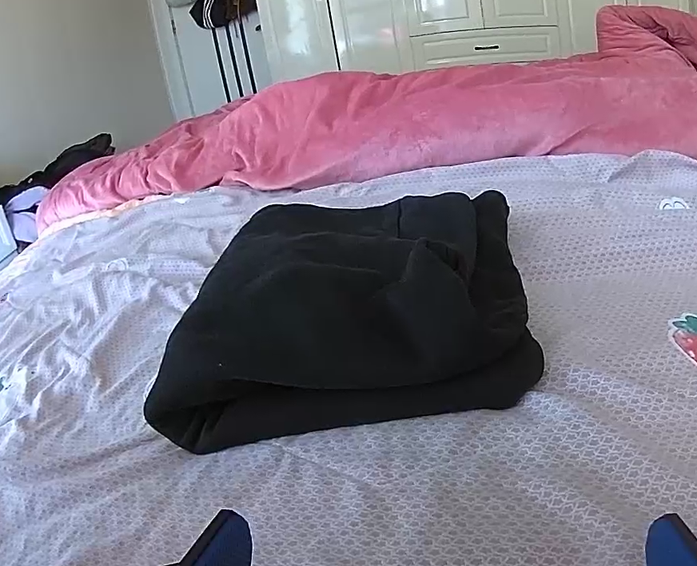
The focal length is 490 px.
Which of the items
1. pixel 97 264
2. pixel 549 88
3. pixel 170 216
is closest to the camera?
pixel 549 88

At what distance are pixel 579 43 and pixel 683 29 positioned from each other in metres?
1.639

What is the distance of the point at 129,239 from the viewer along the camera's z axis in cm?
62.6

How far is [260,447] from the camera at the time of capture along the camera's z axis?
0.756 ft

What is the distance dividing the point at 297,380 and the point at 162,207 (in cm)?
55.6

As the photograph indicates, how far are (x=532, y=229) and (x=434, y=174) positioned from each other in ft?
0.603

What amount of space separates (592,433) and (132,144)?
132.96 inches

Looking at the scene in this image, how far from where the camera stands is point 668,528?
0.256 feet

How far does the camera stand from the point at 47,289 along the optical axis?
0.566 metres

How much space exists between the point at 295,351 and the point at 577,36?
2.751 m

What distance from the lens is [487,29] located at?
2.348m

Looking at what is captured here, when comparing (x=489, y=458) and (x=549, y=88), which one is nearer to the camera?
(x=489, y=458)

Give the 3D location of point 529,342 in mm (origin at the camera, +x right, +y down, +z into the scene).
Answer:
(85, 27, 218)

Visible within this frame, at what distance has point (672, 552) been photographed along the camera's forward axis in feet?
0.240

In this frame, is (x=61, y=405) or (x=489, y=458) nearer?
(x=489, y=458)

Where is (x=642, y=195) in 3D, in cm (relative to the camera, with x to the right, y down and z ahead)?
(26.1, -9.2, 38.8)

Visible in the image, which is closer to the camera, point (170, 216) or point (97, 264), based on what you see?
point (97, 264)

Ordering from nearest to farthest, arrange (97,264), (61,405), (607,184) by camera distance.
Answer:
1. (61,405)
2. (607,184)
3. (97,264)

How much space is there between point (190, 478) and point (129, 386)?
5.37 inches

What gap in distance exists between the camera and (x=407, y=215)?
1.167ft

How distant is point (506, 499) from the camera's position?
16.2cm

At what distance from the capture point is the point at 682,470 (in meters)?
0.145

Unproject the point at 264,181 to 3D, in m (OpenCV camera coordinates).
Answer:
(-0.113, -0.137, 0.641)
